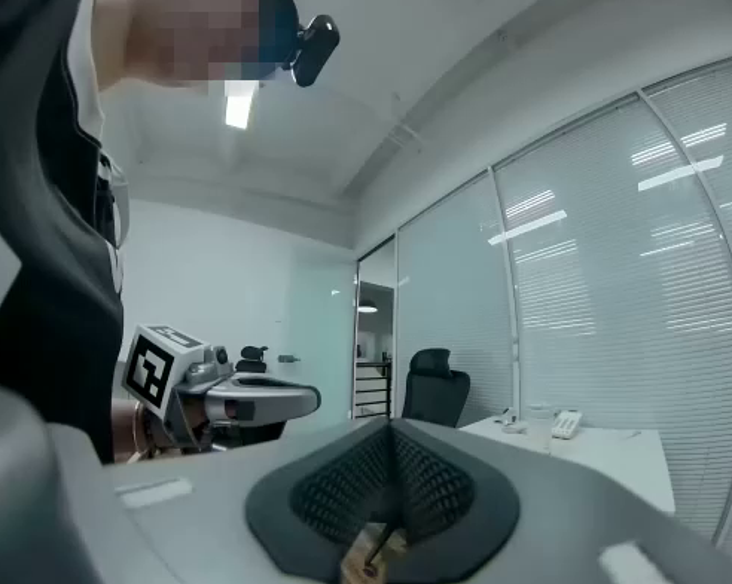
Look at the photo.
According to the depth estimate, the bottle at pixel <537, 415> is 1.6 ft from the camera.
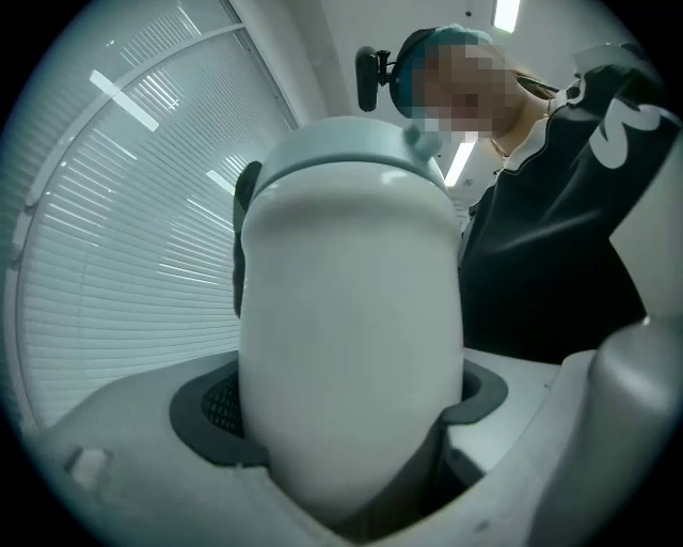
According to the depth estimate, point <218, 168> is 5.3 ft from the camera.
